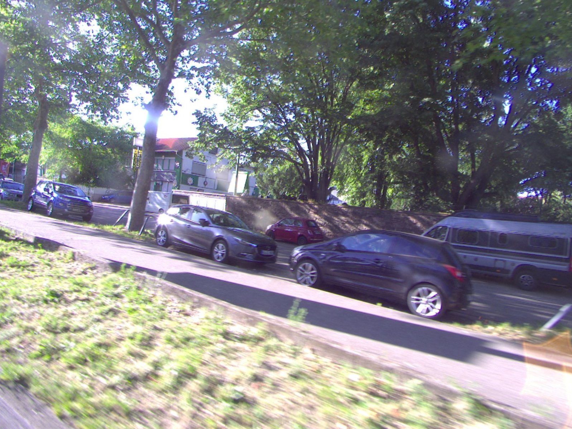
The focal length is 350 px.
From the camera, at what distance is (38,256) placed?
6675mm

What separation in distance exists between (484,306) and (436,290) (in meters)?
3.16

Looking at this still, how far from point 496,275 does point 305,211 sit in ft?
37.8

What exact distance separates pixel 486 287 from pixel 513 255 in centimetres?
188

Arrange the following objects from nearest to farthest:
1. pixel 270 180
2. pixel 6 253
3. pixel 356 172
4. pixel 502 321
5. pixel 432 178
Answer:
pixel 6 253 < pixel 502 321 < pixel 432 178 < pixel 270 180 < pixel 356 172

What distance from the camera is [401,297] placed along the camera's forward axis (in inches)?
252

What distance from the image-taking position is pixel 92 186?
4414cm

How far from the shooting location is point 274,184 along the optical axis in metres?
29.6

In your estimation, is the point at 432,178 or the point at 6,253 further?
the point at 432,178

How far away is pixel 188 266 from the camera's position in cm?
732

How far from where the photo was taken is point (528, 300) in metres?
9.74

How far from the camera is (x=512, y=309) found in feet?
26.7

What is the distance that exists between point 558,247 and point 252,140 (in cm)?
1587

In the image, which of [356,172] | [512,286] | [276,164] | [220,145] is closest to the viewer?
[512,286]

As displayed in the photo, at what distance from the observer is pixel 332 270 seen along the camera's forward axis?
712cm

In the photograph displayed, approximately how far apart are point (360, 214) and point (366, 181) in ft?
43.7

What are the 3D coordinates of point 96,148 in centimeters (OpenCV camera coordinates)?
(-2190, -740, 4245)

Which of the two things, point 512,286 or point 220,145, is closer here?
point 512,286

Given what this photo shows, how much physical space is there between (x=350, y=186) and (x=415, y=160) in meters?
18.8

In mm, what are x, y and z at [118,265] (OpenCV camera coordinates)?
(-3040, 891, 6575)

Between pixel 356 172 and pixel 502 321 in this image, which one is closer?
pixel 502 321

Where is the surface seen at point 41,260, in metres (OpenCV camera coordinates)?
(-4.13, 0.76, 6.19)

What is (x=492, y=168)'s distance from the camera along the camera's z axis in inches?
682
